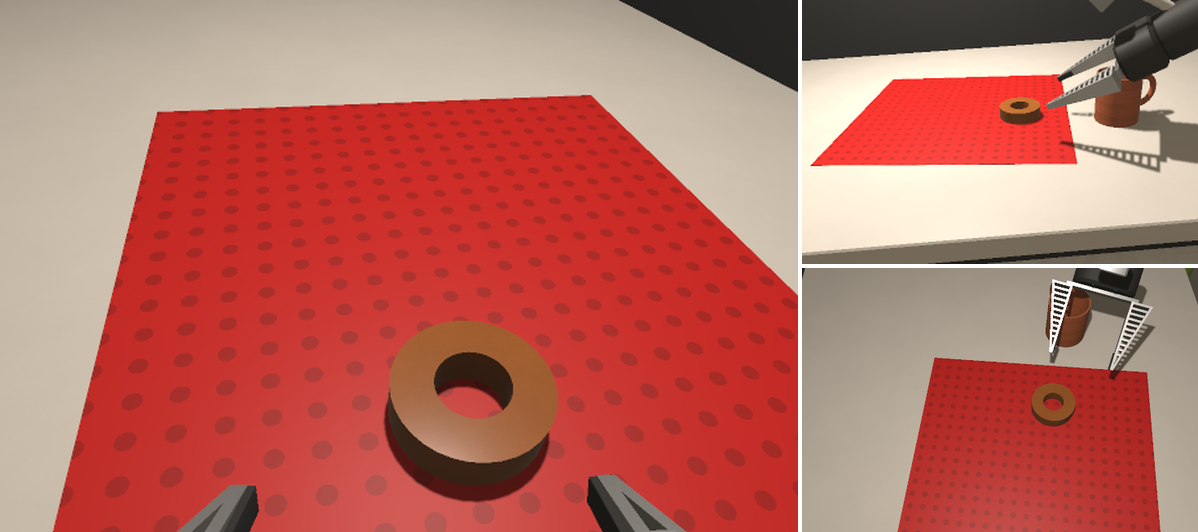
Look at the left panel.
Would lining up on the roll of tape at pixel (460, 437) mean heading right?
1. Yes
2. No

1

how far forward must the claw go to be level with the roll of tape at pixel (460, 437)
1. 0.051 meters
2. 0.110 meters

1

